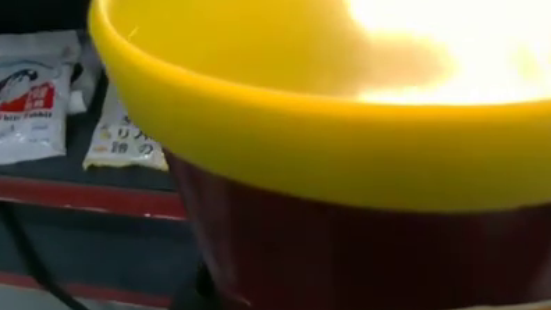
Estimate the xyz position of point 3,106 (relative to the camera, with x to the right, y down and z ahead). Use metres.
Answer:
(-0.403, -0.071, 0.734)

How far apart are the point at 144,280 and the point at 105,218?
0.618ft

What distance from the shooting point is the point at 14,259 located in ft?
3.580

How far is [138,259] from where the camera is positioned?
103.1cm

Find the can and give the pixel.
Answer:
[412, 264]

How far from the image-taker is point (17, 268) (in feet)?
3.535

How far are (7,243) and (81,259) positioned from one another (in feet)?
0.641

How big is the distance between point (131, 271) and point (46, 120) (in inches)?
17.12

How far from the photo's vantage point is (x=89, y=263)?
3.448ft

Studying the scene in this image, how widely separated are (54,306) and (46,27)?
0.618 meters

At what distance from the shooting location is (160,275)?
3.289 ft

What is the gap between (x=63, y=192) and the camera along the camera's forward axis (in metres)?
0.699

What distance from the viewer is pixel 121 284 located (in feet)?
3.320

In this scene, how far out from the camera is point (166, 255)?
1.024 m

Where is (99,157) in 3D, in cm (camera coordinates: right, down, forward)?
(-24.6, 0.5, 67.4)

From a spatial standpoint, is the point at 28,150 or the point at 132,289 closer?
the point at 28,150

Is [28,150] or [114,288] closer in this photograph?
[28,150]
